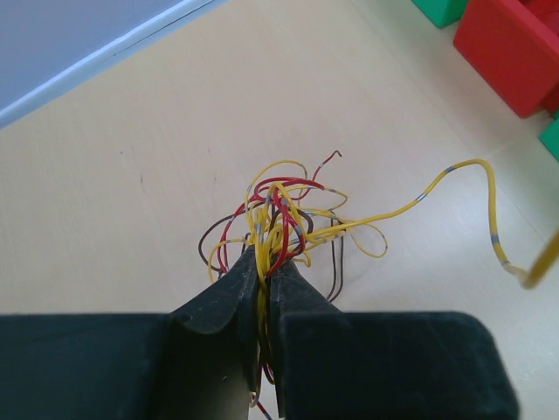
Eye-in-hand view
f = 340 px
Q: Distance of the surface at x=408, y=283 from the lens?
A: 0.280 m
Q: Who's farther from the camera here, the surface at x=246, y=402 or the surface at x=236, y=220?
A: The surface at x=236, y=220
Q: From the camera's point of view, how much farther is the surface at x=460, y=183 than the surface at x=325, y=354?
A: 0.262 m
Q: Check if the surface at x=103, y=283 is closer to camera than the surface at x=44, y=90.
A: Yep
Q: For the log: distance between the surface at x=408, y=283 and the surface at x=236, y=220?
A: 0.160 m
